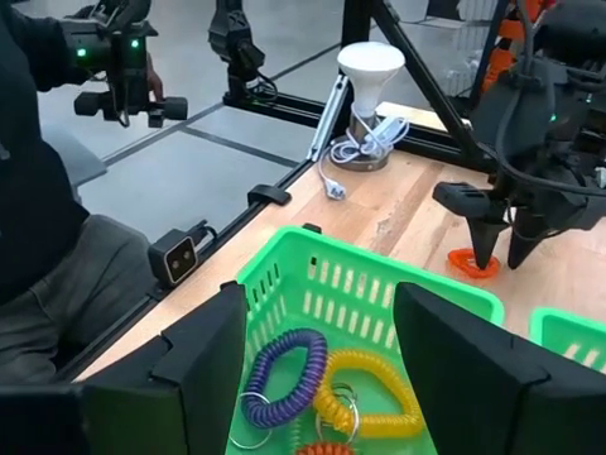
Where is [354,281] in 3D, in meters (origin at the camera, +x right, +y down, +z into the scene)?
(0.026, 0.028, 0.213)

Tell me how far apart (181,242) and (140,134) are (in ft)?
7.776

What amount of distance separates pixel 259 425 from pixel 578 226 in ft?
1.216

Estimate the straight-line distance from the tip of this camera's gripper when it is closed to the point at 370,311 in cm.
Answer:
11.5

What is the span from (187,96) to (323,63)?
121.0 centimetres

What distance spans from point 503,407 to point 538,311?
0.447 ft

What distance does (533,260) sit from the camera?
19.80 inches

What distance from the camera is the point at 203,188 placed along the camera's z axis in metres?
2.087

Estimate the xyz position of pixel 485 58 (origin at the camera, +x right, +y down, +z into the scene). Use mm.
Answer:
(1042, -967, 2385)

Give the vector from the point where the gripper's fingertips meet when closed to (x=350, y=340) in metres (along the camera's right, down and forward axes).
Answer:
(0.022, 0.044, 0.120)

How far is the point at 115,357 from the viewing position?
1.268 ft

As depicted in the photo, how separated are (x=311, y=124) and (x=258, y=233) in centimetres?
31.7

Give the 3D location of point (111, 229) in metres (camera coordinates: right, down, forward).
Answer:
(-0.362, 0.004, 0.746)

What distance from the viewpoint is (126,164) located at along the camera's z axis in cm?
225.5

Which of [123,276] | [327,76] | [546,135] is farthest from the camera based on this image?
[327,76]

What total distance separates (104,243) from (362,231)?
0.469m

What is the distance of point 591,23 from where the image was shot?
0.353m

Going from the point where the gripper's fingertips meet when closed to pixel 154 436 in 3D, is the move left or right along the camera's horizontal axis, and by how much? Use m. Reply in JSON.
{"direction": "left", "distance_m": 0.022}

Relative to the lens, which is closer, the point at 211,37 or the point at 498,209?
the point at 498,209

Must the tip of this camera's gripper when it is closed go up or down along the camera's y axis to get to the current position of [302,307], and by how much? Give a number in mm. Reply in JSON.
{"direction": "down", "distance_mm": 27}

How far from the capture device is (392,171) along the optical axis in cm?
65.5

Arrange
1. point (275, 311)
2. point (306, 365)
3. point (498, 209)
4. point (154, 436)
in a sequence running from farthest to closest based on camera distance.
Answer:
point (498, 209), point (275, 311), point (306, 365), point (154, 436)

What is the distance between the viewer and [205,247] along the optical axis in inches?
19.71

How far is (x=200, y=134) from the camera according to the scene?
254.4cm

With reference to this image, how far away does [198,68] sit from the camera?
135.52 inches

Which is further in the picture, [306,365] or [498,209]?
[498,209]
